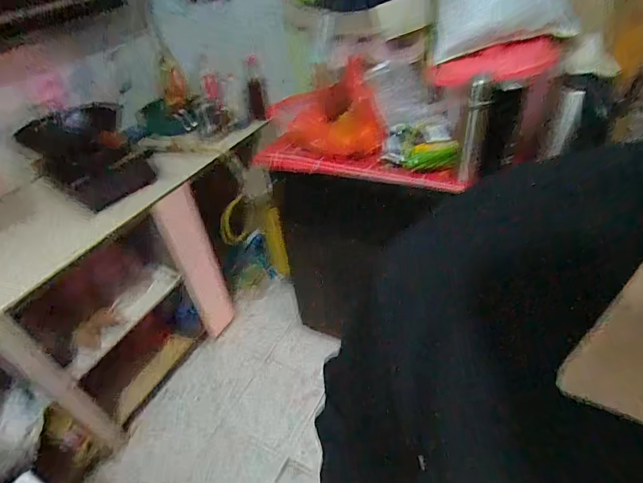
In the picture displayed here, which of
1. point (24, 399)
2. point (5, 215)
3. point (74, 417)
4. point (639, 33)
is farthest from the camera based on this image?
point (5, 215)

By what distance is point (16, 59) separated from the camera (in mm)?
1057

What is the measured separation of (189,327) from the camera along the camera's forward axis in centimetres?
161.4

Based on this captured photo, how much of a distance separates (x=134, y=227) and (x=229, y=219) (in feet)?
1.229

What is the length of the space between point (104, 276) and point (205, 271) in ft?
1.292

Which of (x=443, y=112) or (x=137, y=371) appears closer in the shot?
(x=443, y=112)

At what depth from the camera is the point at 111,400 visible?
54.93 inches

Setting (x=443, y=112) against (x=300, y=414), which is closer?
(x=443, y=112)

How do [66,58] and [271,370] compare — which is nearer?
[66,58]

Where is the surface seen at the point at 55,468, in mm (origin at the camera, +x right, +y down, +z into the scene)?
(-833, 709, 1211)

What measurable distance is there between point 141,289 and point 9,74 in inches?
29.36

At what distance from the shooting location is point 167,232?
1400 millimetres

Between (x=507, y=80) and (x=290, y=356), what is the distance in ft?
4.148

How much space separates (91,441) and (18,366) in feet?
1.337

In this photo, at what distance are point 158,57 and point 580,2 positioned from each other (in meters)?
1.195

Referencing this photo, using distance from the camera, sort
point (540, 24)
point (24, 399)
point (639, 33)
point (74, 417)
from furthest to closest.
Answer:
point (74, 417)
point (24, 399)
point (540, 24)
point (639, 33)

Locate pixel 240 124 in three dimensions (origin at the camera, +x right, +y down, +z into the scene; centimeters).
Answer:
(-34.1, -49.1, 162.8)

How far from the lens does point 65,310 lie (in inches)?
47.45

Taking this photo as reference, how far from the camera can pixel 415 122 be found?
3.417 feet

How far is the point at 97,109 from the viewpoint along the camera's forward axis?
1274mm

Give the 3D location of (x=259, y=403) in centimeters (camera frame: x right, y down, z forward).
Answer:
(-24.3, 63.9, 152.9)

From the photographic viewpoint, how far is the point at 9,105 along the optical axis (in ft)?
3.806

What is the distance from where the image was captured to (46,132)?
49.43 inches
